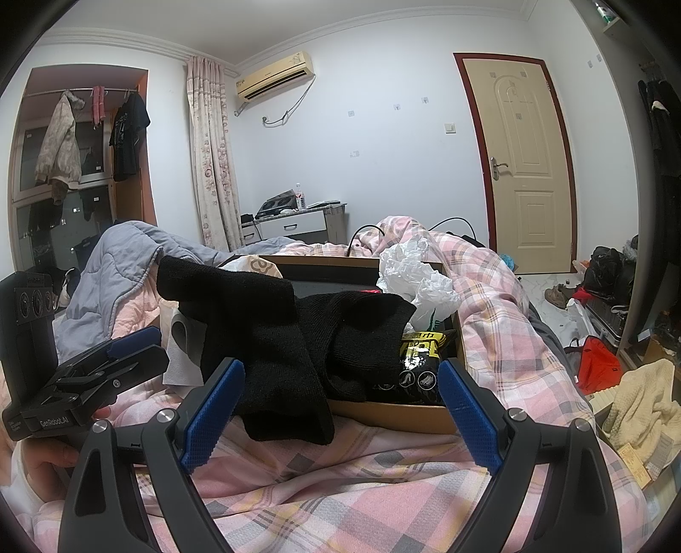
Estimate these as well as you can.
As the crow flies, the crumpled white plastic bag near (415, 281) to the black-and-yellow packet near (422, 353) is 7 centimeters.
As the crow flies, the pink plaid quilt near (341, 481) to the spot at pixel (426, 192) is 198 centimeters.
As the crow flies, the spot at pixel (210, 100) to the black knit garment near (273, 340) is 228 centimeters.
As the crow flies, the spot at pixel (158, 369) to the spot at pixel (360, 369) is 11 centimeters.
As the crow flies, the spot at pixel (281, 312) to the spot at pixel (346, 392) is 6 centimeters.
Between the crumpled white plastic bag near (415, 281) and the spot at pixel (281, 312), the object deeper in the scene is the crumpled white plastic bag near (415, 281).
